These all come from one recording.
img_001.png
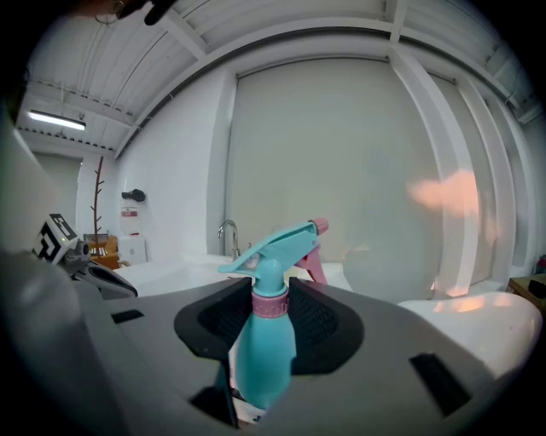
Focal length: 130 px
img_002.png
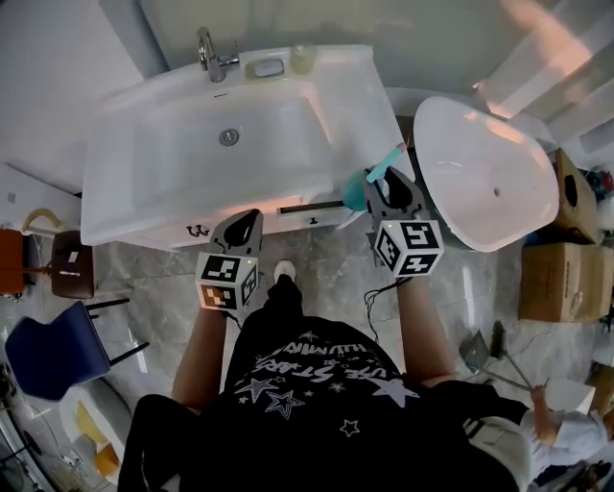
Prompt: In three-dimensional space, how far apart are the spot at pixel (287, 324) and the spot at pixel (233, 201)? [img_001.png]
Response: ~88.6 cm

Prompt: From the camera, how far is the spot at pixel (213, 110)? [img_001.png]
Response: ~80.5 cm

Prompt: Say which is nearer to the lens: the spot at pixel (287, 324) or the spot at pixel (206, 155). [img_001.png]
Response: the spot at pixel (287, 324)

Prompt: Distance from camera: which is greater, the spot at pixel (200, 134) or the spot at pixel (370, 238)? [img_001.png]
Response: the spot at pixel (200, 134)

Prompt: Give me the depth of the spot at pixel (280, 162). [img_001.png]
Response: ~79.7 cm

